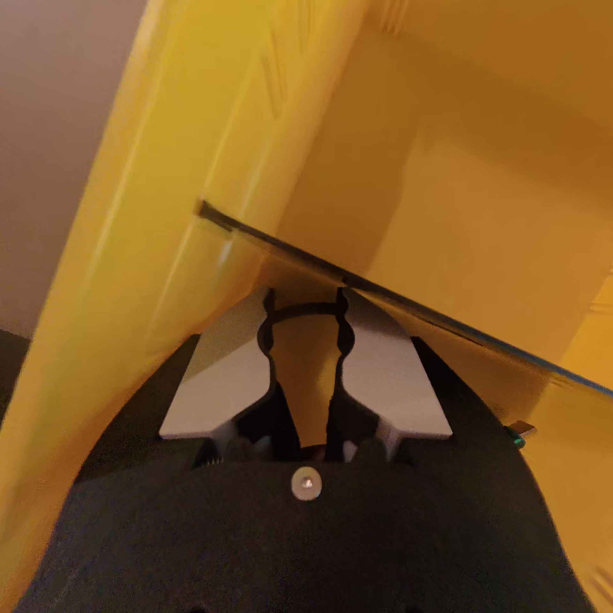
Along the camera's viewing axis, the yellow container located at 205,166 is six centimetres out.
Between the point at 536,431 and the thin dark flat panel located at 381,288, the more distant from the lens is the point at 536,431.
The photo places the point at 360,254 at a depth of fifteen centimetres.
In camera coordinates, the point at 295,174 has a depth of fourteen centimetres.
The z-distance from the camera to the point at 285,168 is twelve centimetres.
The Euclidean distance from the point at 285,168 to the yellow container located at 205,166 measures six centimetres.
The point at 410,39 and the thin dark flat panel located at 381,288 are fifteen centimetres apart.
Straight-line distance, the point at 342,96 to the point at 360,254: nine centimetres.
